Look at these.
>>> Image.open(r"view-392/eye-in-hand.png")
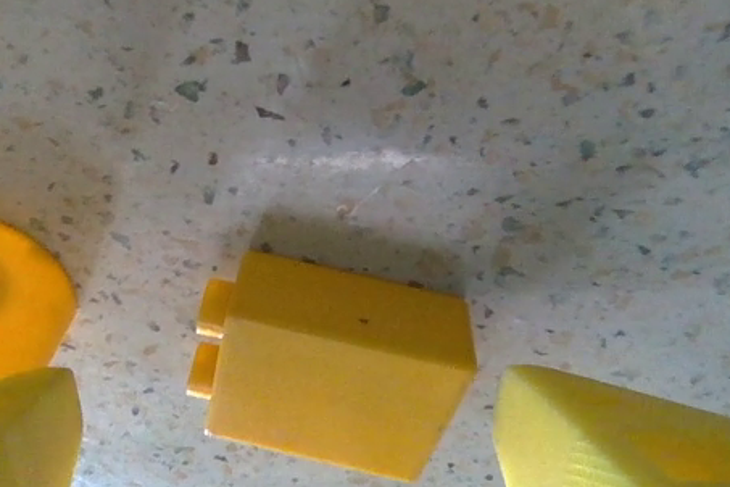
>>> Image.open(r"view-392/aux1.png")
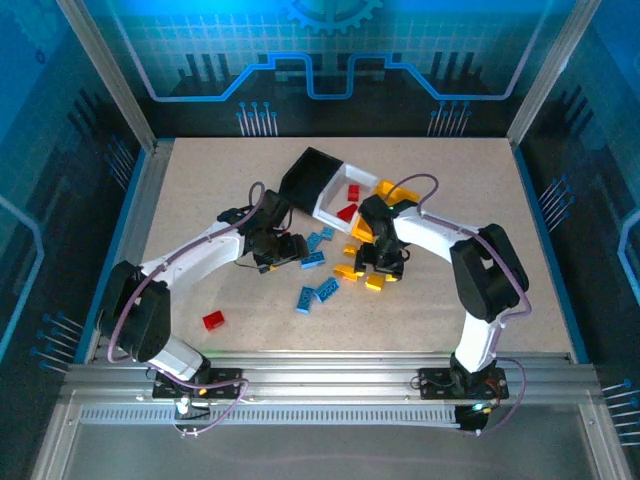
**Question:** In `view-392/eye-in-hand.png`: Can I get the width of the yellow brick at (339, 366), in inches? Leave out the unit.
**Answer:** 1.3

